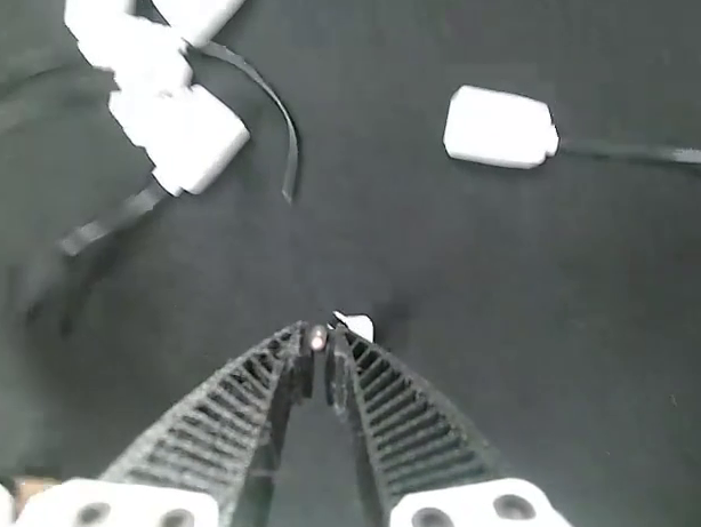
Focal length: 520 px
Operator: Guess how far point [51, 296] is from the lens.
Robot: 0.313 m
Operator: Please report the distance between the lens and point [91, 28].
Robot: 0.286 m
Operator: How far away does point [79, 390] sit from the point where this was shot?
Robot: 0.312 m
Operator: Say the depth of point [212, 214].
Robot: 0.302 m
